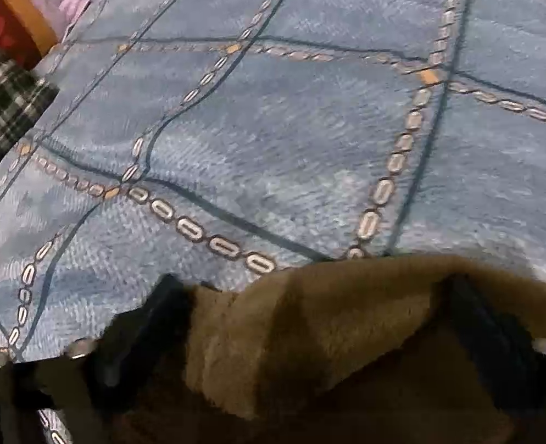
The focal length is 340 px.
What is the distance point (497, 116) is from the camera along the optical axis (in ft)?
0.455

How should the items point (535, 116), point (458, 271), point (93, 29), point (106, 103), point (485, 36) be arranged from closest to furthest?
point (458, 271) → point (535, 116) → point (485, 36) → point (106, 103) → point (93, 29)

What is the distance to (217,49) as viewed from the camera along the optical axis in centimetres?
21.1

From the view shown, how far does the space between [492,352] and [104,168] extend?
197mm

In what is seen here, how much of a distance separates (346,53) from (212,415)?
0.192 m

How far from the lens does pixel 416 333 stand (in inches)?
3.74

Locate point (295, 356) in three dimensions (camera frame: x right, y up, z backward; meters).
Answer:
(0.006, -0.039, -0.092)

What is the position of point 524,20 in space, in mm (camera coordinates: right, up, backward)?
(170, 136, -152)

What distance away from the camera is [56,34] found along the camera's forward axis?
32.2 cm

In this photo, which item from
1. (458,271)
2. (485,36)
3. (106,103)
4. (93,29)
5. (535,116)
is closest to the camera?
(458,271)

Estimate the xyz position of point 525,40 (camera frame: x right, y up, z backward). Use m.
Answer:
(0.161, 0.115, -0.148)

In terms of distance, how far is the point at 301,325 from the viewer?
0.093m

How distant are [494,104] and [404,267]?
0.118 metres

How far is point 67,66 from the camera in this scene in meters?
0.286

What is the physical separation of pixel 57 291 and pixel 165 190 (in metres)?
0.079

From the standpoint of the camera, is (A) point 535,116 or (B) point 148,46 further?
(B) point 148,46

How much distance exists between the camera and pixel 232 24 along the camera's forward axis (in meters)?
0.220

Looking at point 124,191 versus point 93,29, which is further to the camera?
point 93,29

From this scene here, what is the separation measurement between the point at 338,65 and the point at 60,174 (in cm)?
18.9

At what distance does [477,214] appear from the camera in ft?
0.402

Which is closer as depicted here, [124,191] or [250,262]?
[250,262]

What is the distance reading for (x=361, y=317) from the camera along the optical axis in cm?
9.4

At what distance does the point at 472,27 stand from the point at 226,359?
8.96 inches
